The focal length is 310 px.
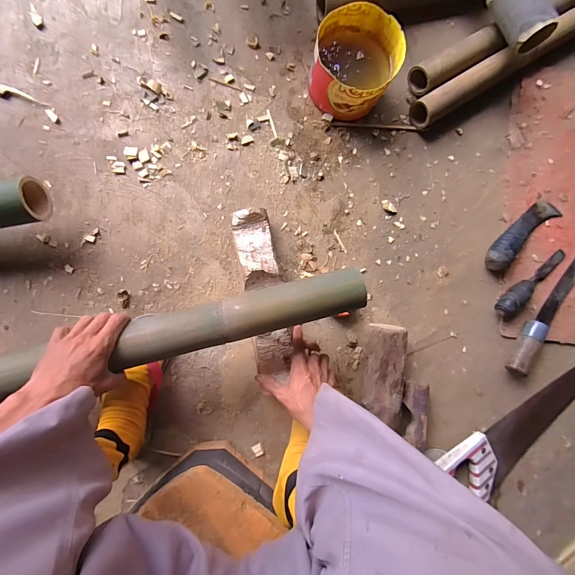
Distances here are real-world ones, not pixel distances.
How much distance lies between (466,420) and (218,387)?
0.465m

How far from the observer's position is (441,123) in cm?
59.0

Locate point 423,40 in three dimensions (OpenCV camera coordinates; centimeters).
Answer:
(27.8, -50.5, 61.9)

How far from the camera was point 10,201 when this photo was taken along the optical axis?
1.430 ft

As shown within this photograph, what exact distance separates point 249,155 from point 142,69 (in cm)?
23.5

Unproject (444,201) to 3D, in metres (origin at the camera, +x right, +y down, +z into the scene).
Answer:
(0.317, -0.174, 0.614)

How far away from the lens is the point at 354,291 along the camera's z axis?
0.412 metres

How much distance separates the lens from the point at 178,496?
42.8cm

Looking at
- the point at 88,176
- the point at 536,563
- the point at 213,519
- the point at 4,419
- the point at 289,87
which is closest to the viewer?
the point at 536,563

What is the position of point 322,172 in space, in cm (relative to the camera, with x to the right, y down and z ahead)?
(6.7, -22.0, 58.3)

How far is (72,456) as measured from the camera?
31.4cm

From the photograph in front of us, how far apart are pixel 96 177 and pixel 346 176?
44.9 cm

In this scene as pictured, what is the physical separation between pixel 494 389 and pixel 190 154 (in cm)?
71.9

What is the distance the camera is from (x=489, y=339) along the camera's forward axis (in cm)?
60.1

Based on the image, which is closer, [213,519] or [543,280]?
[213,519]

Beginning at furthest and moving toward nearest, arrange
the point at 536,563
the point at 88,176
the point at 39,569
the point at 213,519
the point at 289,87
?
the point at 289,87 > the point at 88,176 > the point at 213,519 > the point at 39,569 > the point at 536,563

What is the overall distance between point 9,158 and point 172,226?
0.283 meters

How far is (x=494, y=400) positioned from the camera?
592mm

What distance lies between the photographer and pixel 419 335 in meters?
0.591

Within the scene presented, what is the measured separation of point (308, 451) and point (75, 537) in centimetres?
24.0

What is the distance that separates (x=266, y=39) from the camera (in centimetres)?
57.1

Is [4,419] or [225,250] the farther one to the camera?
[225,250]

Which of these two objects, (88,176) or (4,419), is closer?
(4,419)
